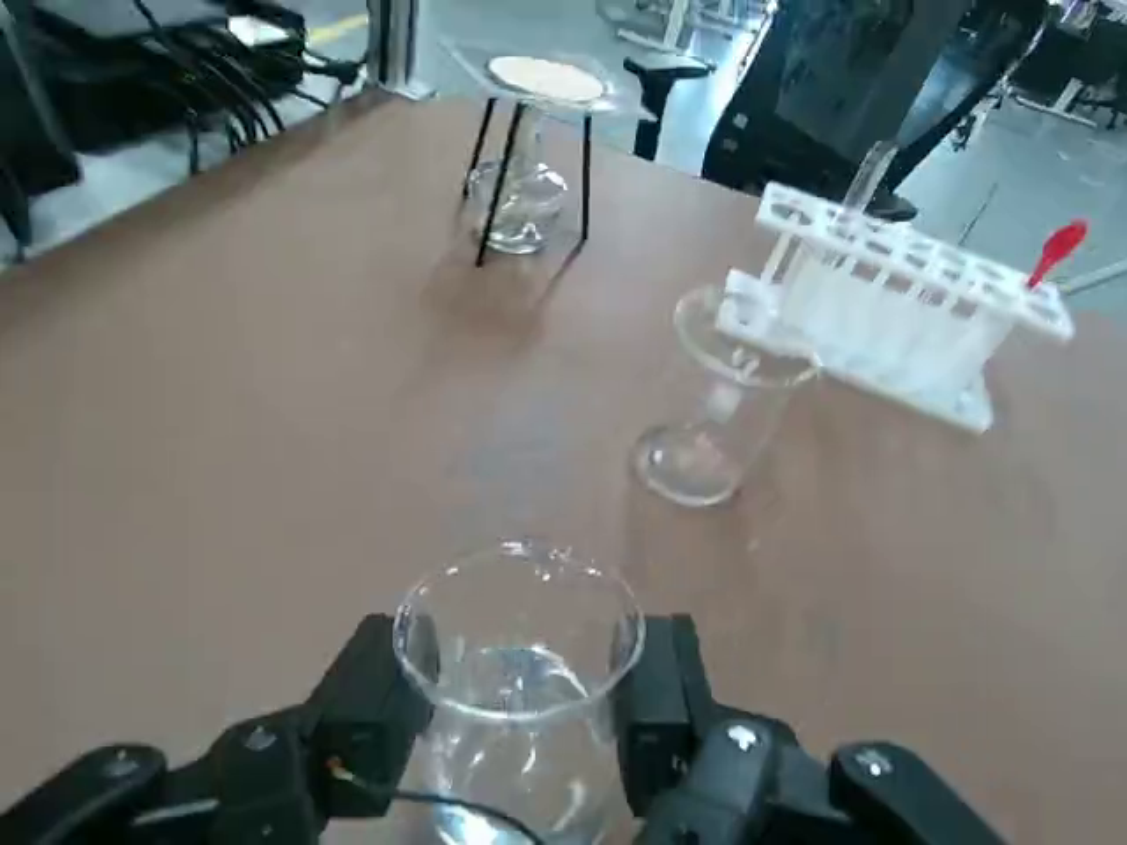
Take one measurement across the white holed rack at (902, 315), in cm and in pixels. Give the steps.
Physical span ≈ 11.7 cm
Edge pixels: (867, 390), (927, 238)
Span in pixels = √((927 − 867)² + (390 − 238)²) = 163 px
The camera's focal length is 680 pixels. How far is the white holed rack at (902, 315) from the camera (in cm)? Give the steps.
Depth = focal length × physical span / span in pixels = 680 × 11.7 / 163 = 48.8 cm
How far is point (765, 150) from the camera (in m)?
1.422
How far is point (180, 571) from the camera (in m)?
0.296
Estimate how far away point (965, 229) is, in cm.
288.4
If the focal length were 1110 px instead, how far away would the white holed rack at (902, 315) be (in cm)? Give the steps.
Depth = focal length × physical span / span in pixels = 1110 × 11.7 / 163 = 79.7 cm
